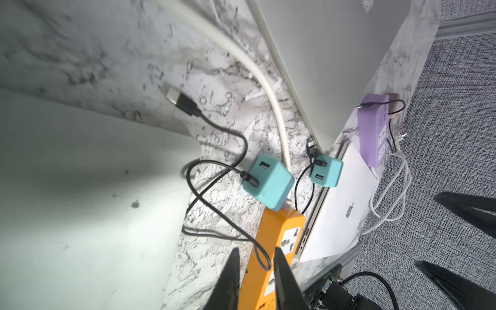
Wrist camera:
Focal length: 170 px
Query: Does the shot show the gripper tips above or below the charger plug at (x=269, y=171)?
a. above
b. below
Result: b
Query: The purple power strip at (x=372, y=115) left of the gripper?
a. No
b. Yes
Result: a
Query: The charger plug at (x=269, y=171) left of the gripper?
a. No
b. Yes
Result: a
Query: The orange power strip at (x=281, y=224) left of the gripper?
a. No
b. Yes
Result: a
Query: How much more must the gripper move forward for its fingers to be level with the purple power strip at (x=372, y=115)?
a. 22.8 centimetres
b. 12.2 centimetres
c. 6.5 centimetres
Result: a
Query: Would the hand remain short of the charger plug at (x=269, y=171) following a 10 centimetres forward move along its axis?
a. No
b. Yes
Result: a
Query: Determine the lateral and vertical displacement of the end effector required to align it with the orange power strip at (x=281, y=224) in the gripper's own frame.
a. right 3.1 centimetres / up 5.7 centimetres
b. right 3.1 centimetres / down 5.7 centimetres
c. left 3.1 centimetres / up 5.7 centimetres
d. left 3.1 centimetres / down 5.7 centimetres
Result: b
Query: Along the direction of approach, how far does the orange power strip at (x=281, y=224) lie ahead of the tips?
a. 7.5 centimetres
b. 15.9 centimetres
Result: a
